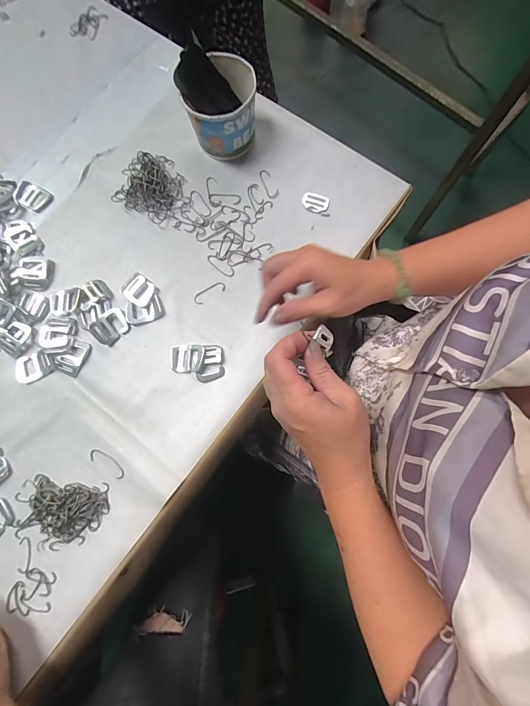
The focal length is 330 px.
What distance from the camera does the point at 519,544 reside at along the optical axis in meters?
0.151

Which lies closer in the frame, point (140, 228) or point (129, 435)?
point (129, 435)

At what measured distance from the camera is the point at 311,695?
92.5 centimetres

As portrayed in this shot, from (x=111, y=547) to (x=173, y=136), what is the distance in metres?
0.531

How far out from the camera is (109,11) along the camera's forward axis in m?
0.500

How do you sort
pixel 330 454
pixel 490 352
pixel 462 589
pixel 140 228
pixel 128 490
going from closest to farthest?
pixel 462 589
pixel 490 352
pixel 330 454
pixel 128 490
pixel 140 228

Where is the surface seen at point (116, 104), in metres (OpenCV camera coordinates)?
(-0.210, -0.352, 0.470)

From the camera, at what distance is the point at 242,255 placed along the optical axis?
1.408 ft

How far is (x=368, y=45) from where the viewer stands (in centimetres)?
101.2

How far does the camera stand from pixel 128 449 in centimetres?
38.8

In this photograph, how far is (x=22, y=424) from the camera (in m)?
0.402

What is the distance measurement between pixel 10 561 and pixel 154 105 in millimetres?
608

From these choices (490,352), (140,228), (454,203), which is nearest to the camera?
(490,352)

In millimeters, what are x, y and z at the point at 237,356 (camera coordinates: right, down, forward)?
(-34, 4, 406)

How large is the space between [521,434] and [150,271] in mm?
409

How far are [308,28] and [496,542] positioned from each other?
58.92 inches

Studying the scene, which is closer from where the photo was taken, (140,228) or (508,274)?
(508,274)

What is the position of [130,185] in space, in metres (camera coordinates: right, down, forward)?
(-0.179, -0.222, 0.442)

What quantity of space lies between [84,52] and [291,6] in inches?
36.27

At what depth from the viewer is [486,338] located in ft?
0.707

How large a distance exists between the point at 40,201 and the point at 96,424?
1.035 feet

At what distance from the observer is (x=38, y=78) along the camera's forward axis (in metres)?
0.480

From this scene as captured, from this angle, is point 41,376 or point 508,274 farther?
point 41,376
